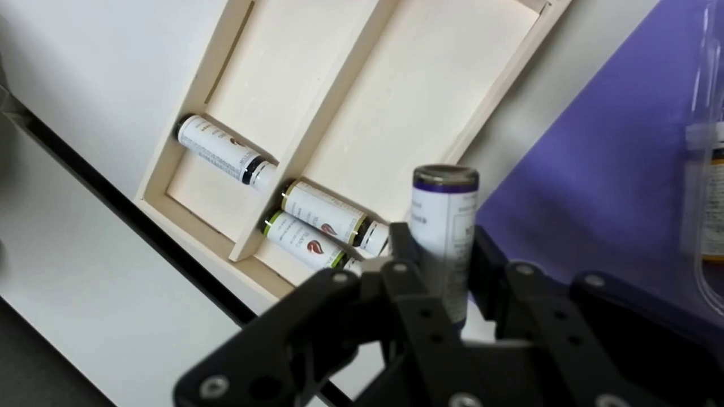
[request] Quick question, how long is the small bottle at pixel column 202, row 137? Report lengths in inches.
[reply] Around 3.2 inches, longest side.
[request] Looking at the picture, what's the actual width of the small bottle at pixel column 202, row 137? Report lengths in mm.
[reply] roughly 24 millimeters
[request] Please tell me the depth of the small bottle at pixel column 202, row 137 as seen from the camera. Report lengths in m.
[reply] Roughly 0.291 meters from the viewpoint.
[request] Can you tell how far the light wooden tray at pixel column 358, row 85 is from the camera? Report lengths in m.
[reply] It's roughly 0.284 meters from the lens.
